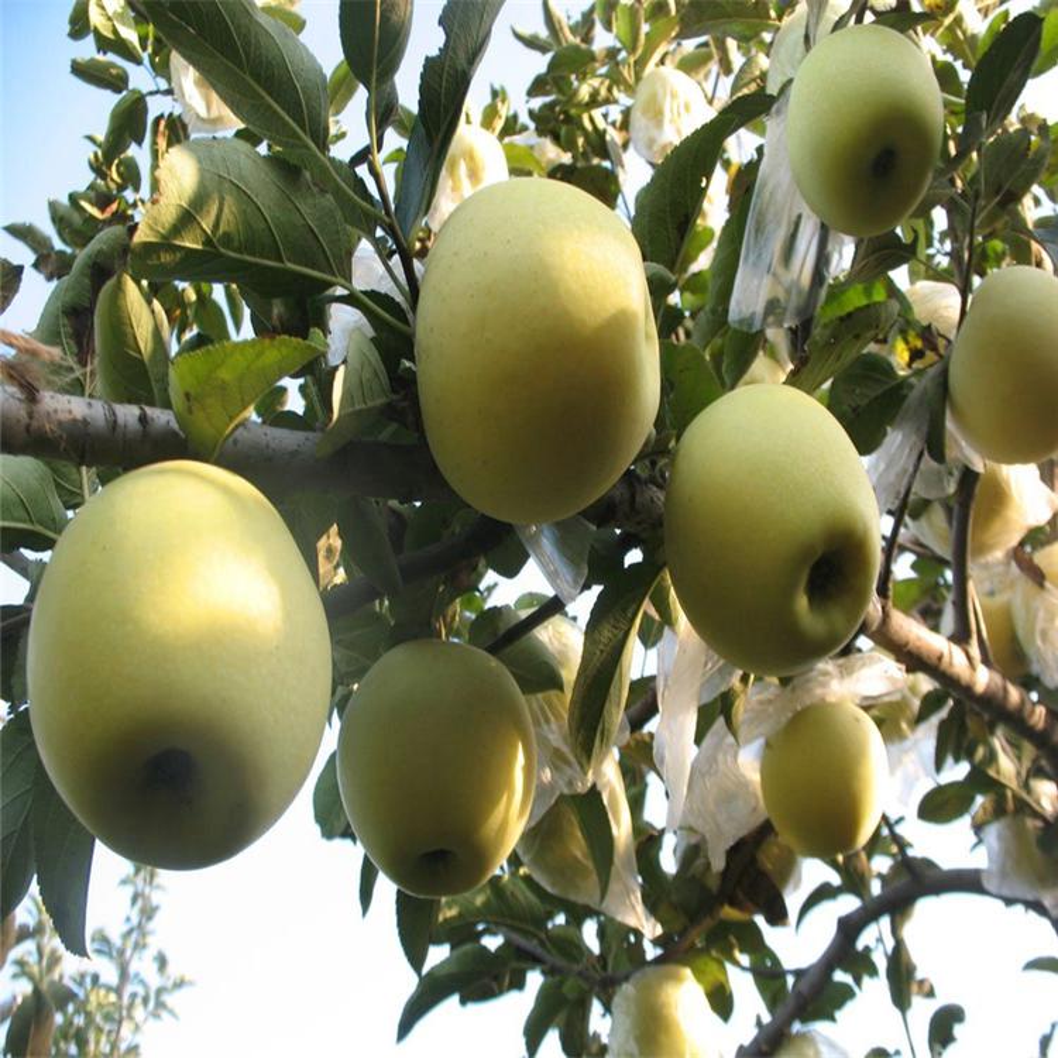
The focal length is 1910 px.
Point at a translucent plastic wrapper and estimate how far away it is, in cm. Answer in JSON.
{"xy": [782, 243], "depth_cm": 60.8}
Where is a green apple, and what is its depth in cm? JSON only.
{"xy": [177, 665], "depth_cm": 42.2}
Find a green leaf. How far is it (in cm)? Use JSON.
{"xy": [240, 223], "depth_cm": 49.6}
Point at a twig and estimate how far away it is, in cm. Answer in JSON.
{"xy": [962, 557], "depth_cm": 75.2}
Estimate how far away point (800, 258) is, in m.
0.614
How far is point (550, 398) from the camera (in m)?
0.471
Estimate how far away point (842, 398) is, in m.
0.683
